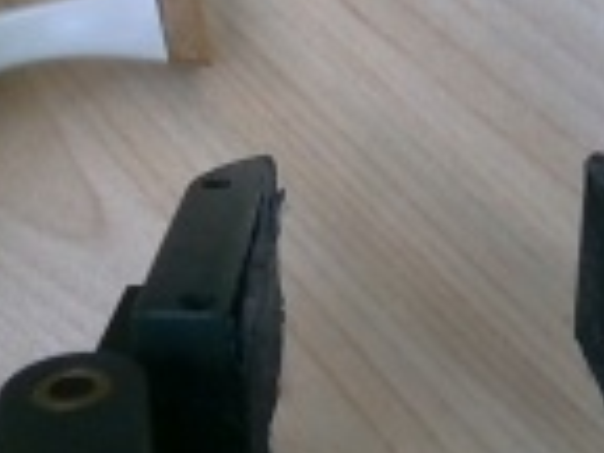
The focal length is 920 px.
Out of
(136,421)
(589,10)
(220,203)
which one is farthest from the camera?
(589,10)

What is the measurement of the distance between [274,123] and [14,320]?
0.179 ft

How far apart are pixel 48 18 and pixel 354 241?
0.196 feet

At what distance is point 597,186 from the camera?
9.3 cm

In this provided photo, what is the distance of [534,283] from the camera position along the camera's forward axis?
0.501 ft

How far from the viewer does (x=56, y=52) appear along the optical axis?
135 millimetres

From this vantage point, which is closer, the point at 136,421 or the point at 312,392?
the point at 136,421

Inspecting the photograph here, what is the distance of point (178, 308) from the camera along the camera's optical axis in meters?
0.074

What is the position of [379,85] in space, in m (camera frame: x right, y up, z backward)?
(0.013, 0.024, -0.152)

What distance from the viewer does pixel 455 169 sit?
0.500ft

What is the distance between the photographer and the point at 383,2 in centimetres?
15.2

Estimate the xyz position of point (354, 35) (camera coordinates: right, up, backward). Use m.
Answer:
(0.009, 0.032, -0.152)

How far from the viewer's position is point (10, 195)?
15.6 centimetres

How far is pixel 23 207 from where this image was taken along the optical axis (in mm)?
156

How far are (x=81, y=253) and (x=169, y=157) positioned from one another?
0.072 feet

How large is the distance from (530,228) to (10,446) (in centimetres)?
10.6

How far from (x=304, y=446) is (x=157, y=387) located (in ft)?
0.279

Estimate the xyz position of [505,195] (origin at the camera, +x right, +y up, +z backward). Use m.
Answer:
(0.035, 0.005, -0.152)

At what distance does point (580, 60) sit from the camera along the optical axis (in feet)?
0.494

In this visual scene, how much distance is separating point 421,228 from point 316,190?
19mm

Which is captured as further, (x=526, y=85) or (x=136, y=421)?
(x=526, y=85)

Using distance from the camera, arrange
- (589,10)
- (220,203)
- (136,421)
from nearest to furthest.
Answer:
(136,421) < (220,203) < (589,10)

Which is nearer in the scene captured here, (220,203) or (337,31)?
(220,203)
